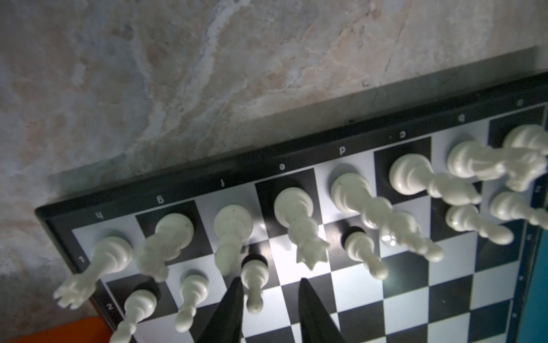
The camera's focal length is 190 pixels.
1. What's the distance from my viewpoint to the surface at (67, 317)? Answer in cm.
The depth is 13.2 centimetres.
2. Measure how far the white pawn at (254, 276) and the surface at (297, 116) are from each other. Answer in cm.
About 8.5 centimetres.
3. Does the white pawn at (254, 276) lie beyond 21 centimetres of the camera?
No.
